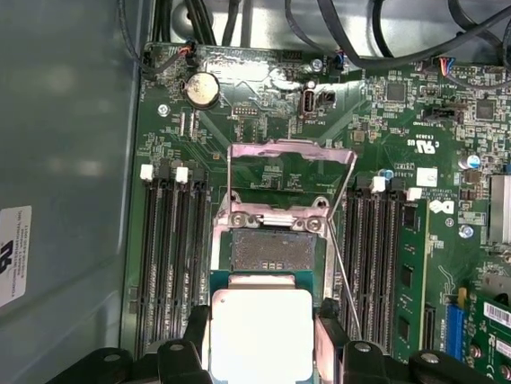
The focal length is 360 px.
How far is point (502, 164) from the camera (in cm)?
22.5
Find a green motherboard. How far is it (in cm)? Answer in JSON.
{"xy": [418, 248], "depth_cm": 19.5}
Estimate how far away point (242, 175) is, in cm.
22.4
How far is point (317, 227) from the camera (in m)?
0.217
